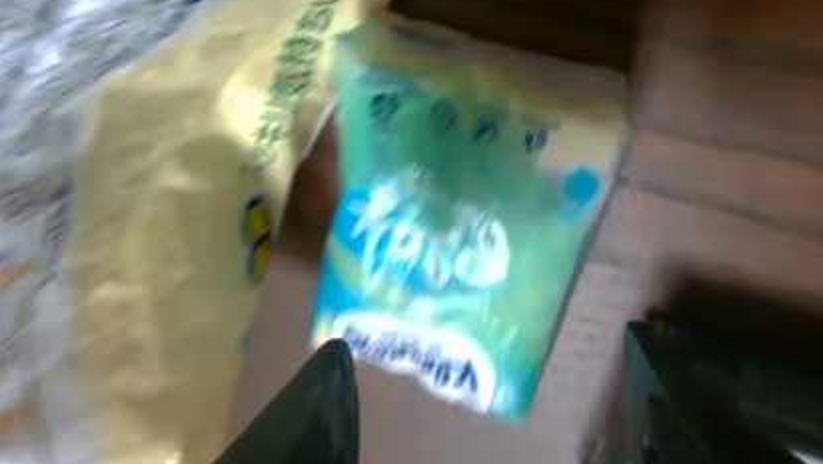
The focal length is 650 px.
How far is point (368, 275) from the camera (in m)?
0.120
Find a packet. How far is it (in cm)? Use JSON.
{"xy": [480, 123], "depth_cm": 10.5}
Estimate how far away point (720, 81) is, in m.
0.123
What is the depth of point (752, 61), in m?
0.121
